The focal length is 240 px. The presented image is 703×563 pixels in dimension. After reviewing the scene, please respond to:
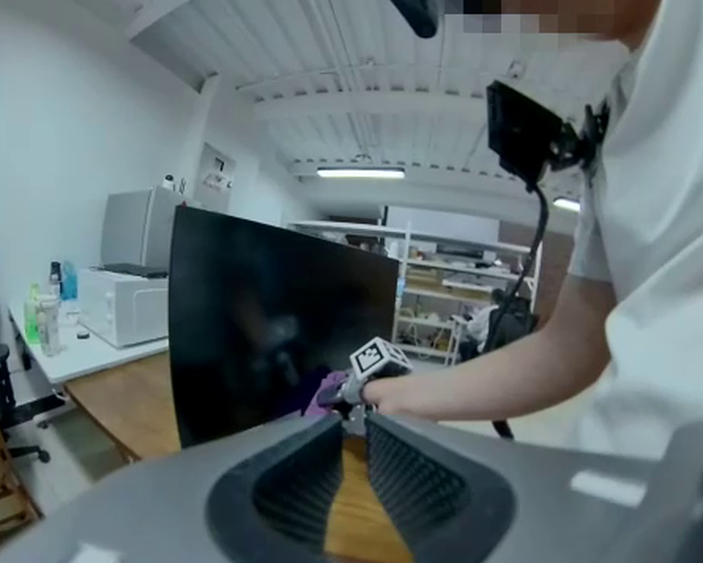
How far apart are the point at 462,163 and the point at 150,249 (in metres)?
3.474

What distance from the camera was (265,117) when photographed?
7.069 feet

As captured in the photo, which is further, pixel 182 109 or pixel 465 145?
pixel 465 145

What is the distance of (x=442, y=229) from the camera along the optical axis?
461.2cm

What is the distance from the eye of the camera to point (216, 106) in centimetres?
172.0

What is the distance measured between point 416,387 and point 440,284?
2976 mm

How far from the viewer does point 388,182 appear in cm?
358.7

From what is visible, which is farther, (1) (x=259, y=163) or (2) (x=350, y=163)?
(2) (x=350, y=163)

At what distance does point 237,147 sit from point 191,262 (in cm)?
243.5

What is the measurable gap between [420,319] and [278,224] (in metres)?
2.434

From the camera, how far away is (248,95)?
2016mm

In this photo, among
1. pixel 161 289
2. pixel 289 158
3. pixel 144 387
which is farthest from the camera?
pixel 289 158

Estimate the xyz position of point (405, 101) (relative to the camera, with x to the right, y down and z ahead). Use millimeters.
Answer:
(488, -1593, 1844)

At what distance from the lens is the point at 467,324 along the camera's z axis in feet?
8.328

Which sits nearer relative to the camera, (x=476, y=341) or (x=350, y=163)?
(x=476, y=341)

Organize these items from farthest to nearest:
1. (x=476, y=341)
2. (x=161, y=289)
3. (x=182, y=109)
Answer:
(x=476, y=341) → (x=182, y=109) → (x=161, y=289)

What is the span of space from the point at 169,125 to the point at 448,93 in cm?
237.4

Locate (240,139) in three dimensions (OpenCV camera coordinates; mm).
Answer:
(-1108, -1466, 2120)

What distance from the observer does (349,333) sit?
0.557 metres

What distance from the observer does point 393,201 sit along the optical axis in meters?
3.631

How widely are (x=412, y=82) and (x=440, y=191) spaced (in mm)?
1927

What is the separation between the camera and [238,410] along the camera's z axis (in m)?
0.340

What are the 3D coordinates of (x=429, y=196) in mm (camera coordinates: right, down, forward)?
(1183, -1301, 3481)
